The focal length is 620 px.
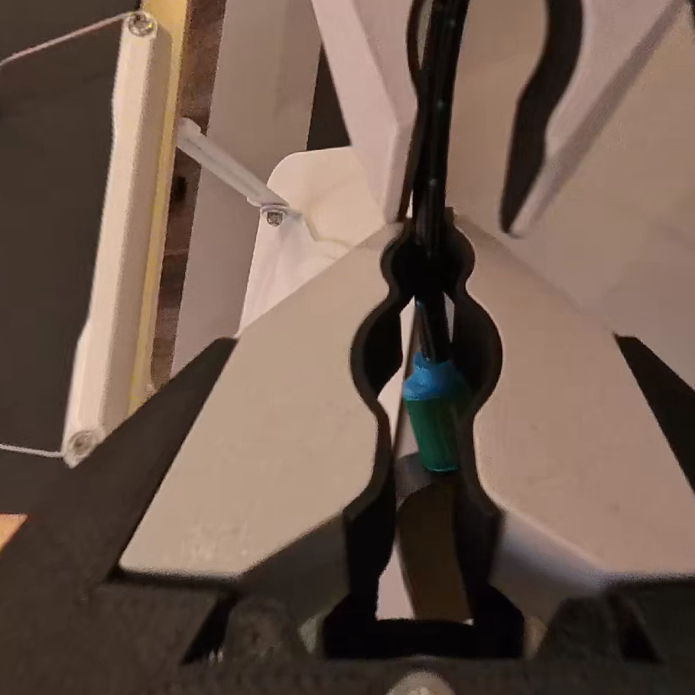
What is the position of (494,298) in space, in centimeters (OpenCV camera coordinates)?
(2.5, -0.9, 10.1)

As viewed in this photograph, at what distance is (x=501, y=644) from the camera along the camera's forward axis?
0.117 m

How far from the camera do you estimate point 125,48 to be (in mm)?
286

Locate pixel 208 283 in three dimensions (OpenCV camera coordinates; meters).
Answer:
(-0.113, -0.058, 0.539)

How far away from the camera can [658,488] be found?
70 millimetres

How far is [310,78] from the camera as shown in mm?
480

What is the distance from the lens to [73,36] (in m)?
0.297

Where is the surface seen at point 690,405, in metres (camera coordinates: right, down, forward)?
(0.046, 0.008, 0.079)

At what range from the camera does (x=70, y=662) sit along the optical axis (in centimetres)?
6.3

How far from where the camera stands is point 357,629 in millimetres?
107

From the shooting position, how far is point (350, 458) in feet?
0.255

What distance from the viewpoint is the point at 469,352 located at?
4.03 inches
